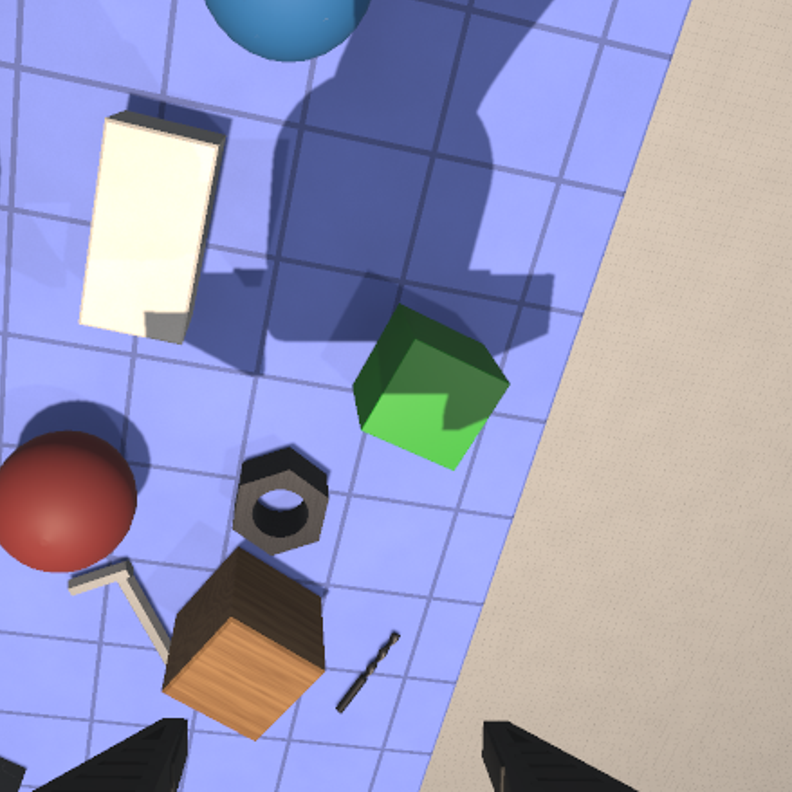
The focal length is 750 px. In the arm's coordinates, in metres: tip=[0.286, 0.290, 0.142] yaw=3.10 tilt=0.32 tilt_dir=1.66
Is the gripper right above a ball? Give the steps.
Ball: pixel (62, 502)
Going straight down, the gripper lands at: (311, 407)
Gap right in the picture ≈ -0.094 m
Gap up in the picture ≈ -0.014 m
Picture right, in the arm's axes = (cos(yaw), sin(yaw)) = (cos(3.10), sin(3.10)) = (-0.999, 0.042)
Picture up, in the arm's axes = (-sin(yaw), cos(yaw)) = (-0.042, -0.999)
Move = gap right · picture right + gap up · picture up = -0.094 · (-0.999, 0.042) + (-0.014) · (-0.042, -0.999) = (0.094, 0.010) m
Target = tip + move = (0.286, 0.290) + (0.094, 0.010) = (0.380, 0.300) m
Distance to move = √(0.094² + 0.010²) = 0.095 m
Lined up (within 0.02 m)? 0.095 ≥ 0.02, so no
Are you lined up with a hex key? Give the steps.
Hex key: pixel (130, 594)
Going straight down, the gripper lands at: (311, 407)
Gap right in the picture ≈ -0.083 m
Gap up in the picture ≈ -0.093 m
Picture right, in the arm's axes = (cos(yaw), sin(yaw)) = (cos(3.10), sin(3.10)) = (-0.999, 0.042)
Picture up, in the arm's axes = (-sin(yaw), cos(yaw)) = (-0.042, -0.999)
Move = gap right · picture right + gap up · picture up = -0.083 · (-0.999, 0.042) + (-0.093) · (-0.042, -0.999) = (0.087, 0.089) m
Target = tip + move = (0.286, 0.290) + (0.087, 0.089) = (0.373, 0.379) m
Distance to move = √(0.087² + 0.089²) = 0.124 m
Lined up (within 0.02 m)? 0.124 ≥ 0.02, so no
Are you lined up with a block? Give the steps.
Block: pixel (428, 388)
Going straight down, the gripper lands at: (311, 407)
Gap right in the picture ≈ 0.042 m
Gap up in the picture ≈ 0.028 m
Picture right, in the arm's axes = (cos(yaw), sin(yaw)) = (cos(3.10), sin(3.10)) = (-0.999, 0.042)
Picture up, in the arm's axes = (-sin(yaw), cos(yaw)) = (-0.042, -0.999)
Move = gap right · picture right + gap up · picture up = 0.042 · (-0.999, 0.042) + 0.028 · (-0.042, -0.999) = (-0.043, -0.026) m
Target = tip + move = (0.286, 0.290) + (-0.043, -0.026) = (0.243, 0.264) m
Distance to move = √((-0.043)² + (-0.026)²) = 0.050 m
Lined up (within 0.02 m)? 0.050 ≥ 0.02, so no
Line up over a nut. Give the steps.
Nut: pixel (280, 524)
Going straight down, the gripper lands at: (311, 407)
Gap right in the picture ≈ -0.013 m
Gap up in the picture ≈ -0.053 m
Picture right, in the arm's axes = (cos(yaw), sin(yaw)) = (cos(3.10), sin(3.10)) = (-0.999, 0.042)
Picture up, in the arm's axes = (-sin(yaw), cos(yaw)) = (-0.042, -0.999)
Move = gap right · picture right + gap up · picture up = -0.013 · (-0.999, 0.042) + (-0.053) · (-0.042, -0.999) = (0.015, 0.052) m
Target = tip + move = (0.286, 0.290) + (0.015, 0.052) = (0.301, 0.342) m
Distance to move = √(0.015² + 0.052²) = 0.054 m
Lined up before moving (within 0.02 m)? 0.054 ≥ 0.02, so no
